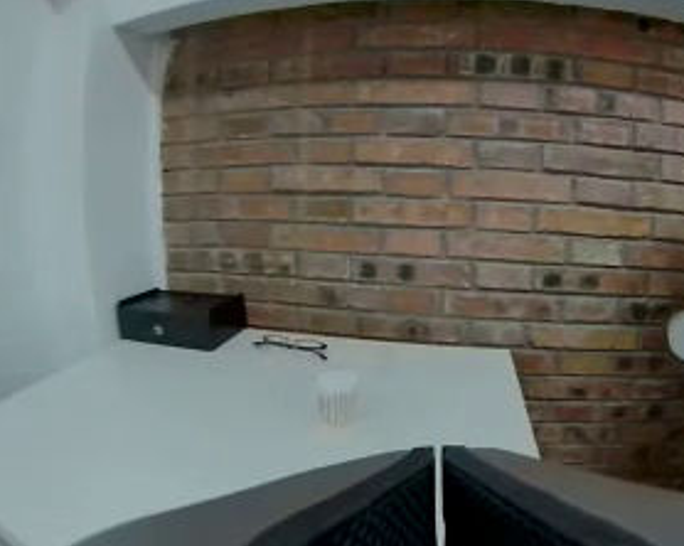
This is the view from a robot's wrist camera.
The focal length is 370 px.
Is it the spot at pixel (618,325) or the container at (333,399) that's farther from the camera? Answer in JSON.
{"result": "spot at pixel (618,325)"}
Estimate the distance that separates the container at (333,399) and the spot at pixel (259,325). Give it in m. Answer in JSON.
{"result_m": 0.429}
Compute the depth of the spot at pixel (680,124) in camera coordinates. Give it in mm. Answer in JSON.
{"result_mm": 496}
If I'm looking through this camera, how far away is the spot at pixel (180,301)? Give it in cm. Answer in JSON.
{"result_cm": 79.7}
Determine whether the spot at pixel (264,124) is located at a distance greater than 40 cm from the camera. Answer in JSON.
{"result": true}
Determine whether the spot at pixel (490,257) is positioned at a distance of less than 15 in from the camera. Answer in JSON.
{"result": false}
